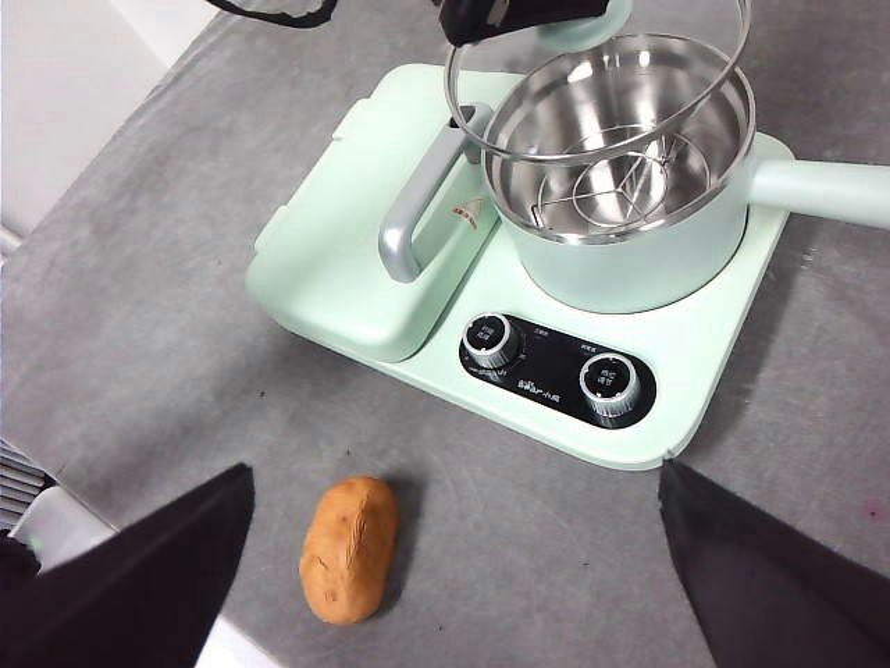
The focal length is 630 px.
Query: Give me the width of the potato near (351, 550), please.
[A] 13 millimeters
[B] 28 millimeters
[C] 6 millimeters
[D] 59 millimeters
Result: D
Query: If I'm looking through this camera, how far away is the potato near (351, 550)?
[A] 398 millimeters
[B] 846 millimeters
Result: A
